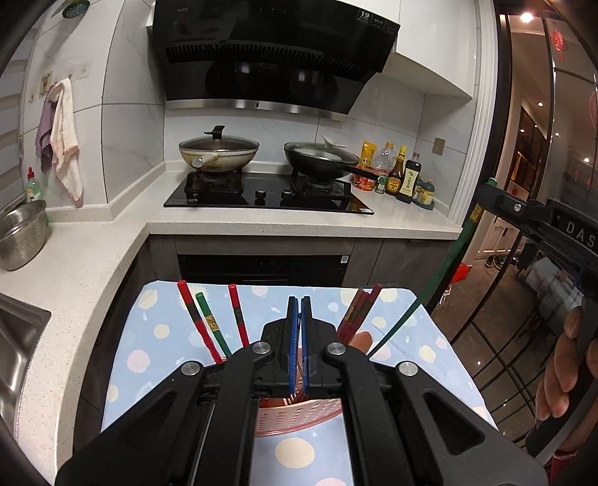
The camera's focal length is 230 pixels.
Question: Taking depth into account, what's the distance between point (236, 180) and the range hood at (269, 56)? (Unit: metres)
Answer: 0.539 metres

Question: Estimate the distance between the camera and the range hood at (269, 56). (Unit: metres)
Answer: 0.682 metres

Question: At what distance from the camera does point (236, 180) appear? (Unit: metres)
Answer: 0.882 metres

Question: Let me know whether point (325, 222) is farther from the camera than 1 metre. Write 1 for yes and 0 for no.
Answer: 0

Question: How far away from the viewer does point (209, 215) sit? (Unit: metres)
Answer: 0.651 metres

Question: Please tell me the depth of point (284, 435) as seen from the camera. (Unit: metres)
Answer: 0.242 metres

Question: What's the z-distance of point (137, 327) from the camera? (Unit: metres)
Answer: 0.339 metres

Question: How far is point (326, 123) beyond point (293, 45) as seen from the camera? (Unit: metres)
Answer: 0.492 metres

